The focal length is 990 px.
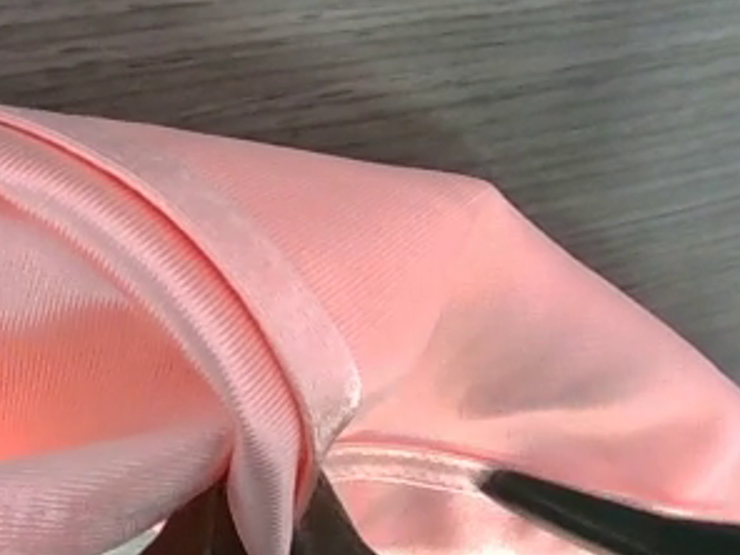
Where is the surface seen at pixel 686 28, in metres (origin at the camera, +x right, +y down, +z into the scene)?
(0.047, -0.037, 0.154)

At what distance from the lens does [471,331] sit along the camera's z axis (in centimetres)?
16.6

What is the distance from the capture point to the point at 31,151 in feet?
0.35

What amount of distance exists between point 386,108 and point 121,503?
0.213ft

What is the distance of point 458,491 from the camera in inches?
7.45

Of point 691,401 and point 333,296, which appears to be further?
point 691,401

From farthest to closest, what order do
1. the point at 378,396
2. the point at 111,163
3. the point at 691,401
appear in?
the point at 691,401
the point at 378,396
the point at 111,163

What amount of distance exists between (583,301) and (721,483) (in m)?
0.05

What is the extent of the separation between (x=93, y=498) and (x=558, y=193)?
9.2 cm

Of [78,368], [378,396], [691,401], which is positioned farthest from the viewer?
[691,401]

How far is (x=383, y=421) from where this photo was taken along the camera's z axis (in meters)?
0.17

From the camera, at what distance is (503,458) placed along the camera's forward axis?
18.4cm

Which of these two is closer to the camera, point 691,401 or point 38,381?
point 38,381

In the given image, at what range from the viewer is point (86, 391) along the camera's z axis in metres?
0.13

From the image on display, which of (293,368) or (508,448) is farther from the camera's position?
(508,448)

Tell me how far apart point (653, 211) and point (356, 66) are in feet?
0.25

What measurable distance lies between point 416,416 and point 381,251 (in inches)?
1.69

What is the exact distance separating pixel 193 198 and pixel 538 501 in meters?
0.09

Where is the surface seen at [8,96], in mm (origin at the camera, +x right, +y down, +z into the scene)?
(-43, -21, 114)

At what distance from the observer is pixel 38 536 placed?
0.12m

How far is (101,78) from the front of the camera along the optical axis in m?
0.12

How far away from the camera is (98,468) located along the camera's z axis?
0.406 ft

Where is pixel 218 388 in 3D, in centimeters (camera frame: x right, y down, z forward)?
(-1.8, 1.3, 11.4)
